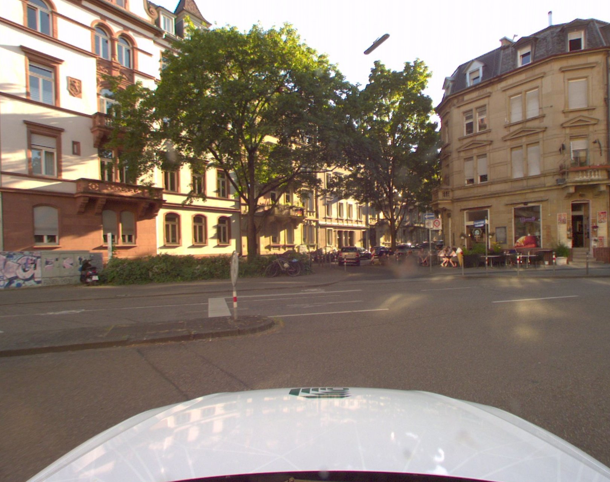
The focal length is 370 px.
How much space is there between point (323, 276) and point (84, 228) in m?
14.8

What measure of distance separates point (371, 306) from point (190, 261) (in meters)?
16.5

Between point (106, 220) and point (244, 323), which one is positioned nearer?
point (244, 323)

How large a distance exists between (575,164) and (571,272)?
23.4 ft

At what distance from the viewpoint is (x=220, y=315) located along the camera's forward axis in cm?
835

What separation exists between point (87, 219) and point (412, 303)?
68.1 ft

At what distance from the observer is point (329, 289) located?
1440cm

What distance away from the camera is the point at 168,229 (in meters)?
27.6

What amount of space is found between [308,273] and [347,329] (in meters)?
13.3

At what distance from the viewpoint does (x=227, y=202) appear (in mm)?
31273

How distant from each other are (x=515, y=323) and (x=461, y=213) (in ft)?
71.2

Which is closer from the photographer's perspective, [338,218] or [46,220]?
[46,220]

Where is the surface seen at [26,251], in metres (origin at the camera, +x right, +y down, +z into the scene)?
(-12.20, 0.47, 16.41)

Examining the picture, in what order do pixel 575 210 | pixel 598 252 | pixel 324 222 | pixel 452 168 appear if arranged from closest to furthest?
pixel 598 252 < pixel 575 210 < pixel 452 168 < pixel 324 222

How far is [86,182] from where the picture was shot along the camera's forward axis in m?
21.6

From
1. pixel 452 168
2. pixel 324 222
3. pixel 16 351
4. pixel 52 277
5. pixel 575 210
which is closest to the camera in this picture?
pixel 16 351

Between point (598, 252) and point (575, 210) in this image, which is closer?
point (598, 252)

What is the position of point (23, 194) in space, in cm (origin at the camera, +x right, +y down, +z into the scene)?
(-1503, -242, 2005)

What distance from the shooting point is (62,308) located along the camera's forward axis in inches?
430

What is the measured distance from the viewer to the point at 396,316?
7.82 m

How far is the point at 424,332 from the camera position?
6409 millimetres

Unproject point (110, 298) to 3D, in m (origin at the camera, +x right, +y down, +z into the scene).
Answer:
(-6.99, 2.07, 13.35)

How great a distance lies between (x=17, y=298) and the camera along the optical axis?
13466mm
